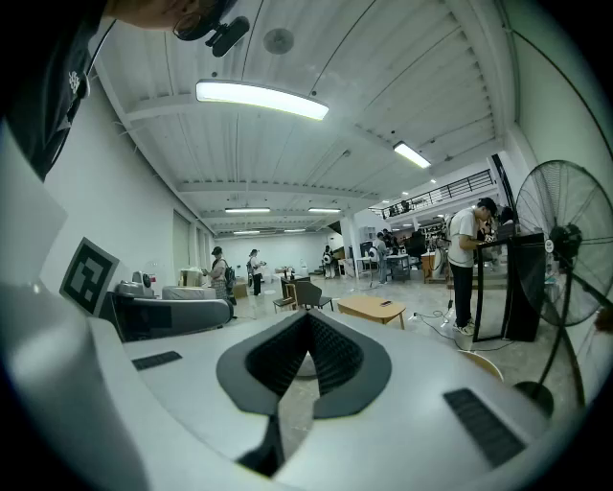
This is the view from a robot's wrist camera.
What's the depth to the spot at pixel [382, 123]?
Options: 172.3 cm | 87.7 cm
172.3 cm
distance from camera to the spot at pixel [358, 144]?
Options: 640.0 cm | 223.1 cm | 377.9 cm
223.1 cm
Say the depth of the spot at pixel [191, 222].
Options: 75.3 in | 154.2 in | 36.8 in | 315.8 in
154.2 in
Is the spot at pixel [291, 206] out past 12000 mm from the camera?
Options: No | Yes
No
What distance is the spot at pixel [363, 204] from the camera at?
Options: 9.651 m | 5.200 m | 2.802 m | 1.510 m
5.200 m
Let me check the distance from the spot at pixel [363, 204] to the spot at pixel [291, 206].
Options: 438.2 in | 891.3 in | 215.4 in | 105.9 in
105.9 in
